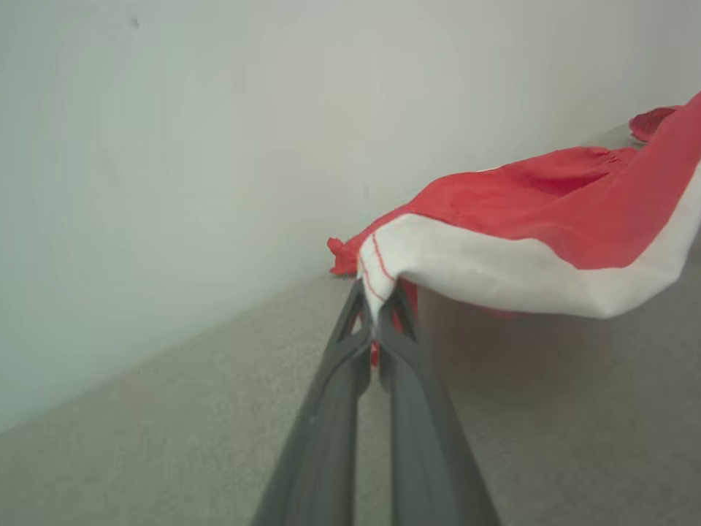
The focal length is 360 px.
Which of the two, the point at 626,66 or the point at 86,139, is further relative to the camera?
the point at 626,66

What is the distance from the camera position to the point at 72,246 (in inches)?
15.54

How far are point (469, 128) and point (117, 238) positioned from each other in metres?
0.50

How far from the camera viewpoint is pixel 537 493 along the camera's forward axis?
15.4 cm

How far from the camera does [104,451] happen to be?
0.24 m

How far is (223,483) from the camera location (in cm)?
19.6

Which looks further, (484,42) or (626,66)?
(626,66)

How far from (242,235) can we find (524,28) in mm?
514

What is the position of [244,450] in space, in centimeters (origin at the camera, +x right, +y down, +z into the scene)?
(-6.3, 11.2, 21.0)

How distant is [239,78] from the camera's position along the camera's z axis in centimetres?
40.4

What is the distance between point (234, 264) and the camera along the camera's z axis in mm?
475

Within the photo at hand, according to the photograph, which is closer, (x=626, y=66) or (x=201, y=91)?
(x=201, y=91)

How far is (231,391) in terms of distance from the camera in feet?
0.83

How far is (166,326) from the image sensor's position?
467mm

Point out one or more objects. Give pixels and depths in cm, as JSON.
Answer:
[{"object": "pale wall", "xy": [123, 146], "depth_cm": 38.3}]

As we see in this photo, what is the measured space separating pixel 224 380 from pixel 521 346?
0.695 ft

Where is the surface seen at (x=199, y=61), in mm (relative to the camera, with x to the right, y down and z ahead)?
(-157, -210, 383)

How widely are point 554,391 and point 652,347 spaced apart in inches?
2.79
